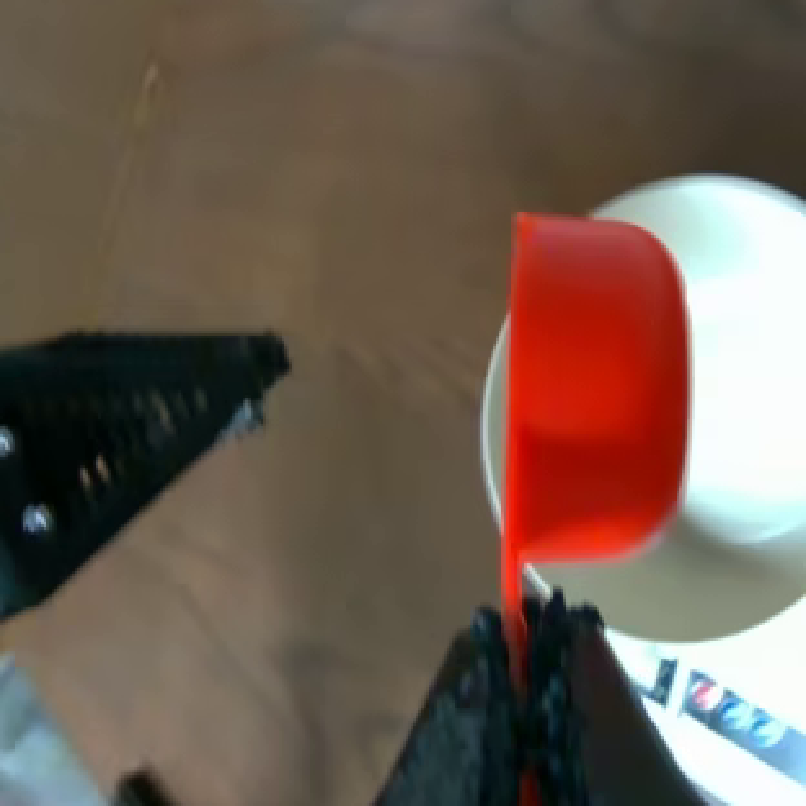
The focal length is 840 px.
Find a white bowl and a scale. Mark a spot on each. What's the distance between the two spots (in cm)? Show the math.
White bowl: at (796, 350), depth ≈ 33.3 cm
Scale: at (760, 698), depth ≈ 34.3 cm
Difference in the image plane ≈ 14.3 cm
Depth difference = 34.3 - 33.3 = 1.0 cm
Distance = √(difference in the image plane² + depth difference²) = √(14.3² + 1.0²) = 14.3 cm
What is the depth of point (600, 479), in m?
0.103
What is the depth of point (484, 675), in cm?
8.4
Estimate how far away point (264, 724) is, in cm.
59.2
